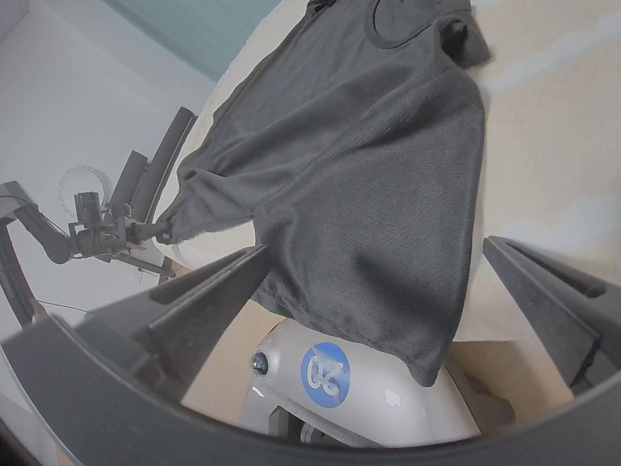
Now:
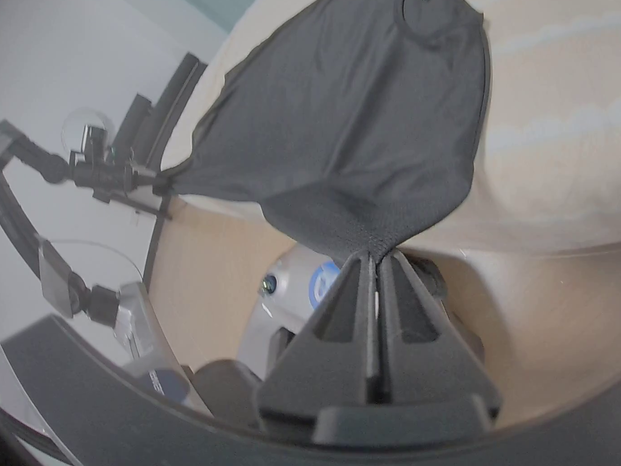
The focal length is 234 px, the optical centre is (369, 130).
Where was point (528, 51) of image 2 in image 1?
[541, 77]
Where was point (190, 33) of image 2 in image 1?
[181, 87]
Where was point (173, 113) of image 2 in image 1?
[169, 167]
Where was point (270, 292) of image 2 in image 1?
[263, 372]
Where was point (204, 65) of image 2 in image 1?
[196, 117]
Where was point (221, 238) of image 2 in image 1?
hidden
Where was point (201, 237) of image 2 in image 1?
hidden
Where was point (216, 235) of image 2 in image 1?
hidden
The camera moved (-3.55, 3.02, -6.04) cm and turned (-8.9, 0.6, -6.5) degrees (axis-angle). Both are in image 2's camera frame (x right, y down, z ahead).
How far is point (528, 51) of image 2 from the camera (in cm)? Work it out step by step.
Match in image 1: (541, 77)
Lens distortion: too large to triangulate
Depth: about 15.7 cm
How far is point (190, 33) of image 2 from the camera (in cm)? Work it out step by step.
Match in image 1: (181, 87)
Lens distortion: too large to triangulate
Depth: about 193.3 cm
